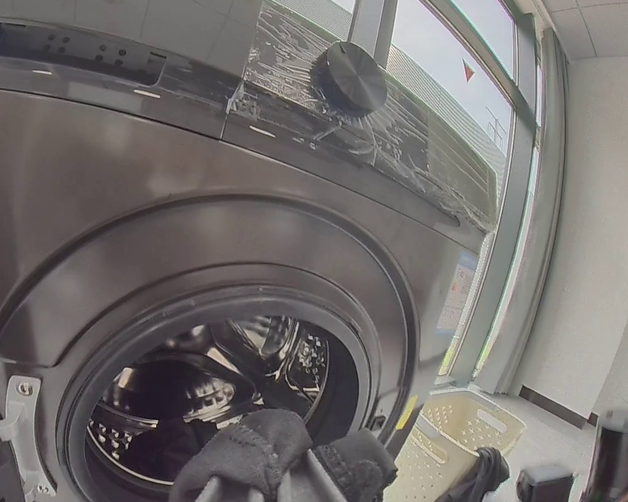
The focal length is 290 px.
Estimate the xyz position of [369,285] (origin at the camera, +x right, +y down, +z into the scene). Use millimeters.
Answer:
(54, 32, 278)

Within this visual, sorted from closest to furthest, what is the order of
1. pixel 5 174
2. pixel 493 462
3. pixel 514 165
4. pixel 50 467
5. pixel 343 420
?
1. pixel 5 174
2. pixel 50 467
3. pixel 343 420
4. pixel 493 462
5. pixel 514 165

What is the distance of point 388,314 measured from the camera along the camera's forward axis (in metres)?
0.303

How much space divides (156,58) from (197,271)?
141 millimetres

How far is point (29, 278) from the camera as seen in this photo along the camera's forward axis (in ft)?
0.400

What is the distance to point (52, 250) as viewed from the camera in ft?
0.423

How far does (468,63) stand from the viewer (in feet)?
4.384

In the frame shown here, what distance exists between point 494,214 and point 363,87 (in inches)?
10.17

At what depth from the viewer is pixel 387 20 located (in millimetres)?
907

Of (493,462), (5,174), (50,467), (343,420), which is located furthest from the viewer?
(493,462)

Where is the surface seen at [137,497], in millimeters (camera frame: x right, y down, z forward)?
(-195, 289, 225)

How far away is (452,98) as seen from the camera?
1.268 metres

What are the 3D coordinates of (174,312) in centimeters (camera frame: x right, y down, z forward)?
(-9.6, 4.2, 18.3)

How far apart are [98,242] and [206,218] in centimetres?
7.1

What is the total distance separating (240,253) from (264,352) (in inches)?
16.71

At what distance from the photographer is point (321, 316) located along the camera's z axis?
252 millimetres

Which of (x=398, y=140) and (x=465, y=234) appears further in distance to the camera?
(x=465, y=234)

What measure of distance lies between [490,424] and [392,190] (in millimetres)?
908

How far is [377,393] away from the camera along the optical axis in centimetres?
33.1

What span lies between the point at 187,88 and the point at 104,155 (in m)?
0.064

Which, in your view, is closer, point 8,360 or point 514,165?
point 8,360

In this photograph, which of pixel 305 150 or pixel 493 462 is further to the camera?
pixel 493 462

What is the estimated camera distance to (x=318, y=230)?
9.14 inches
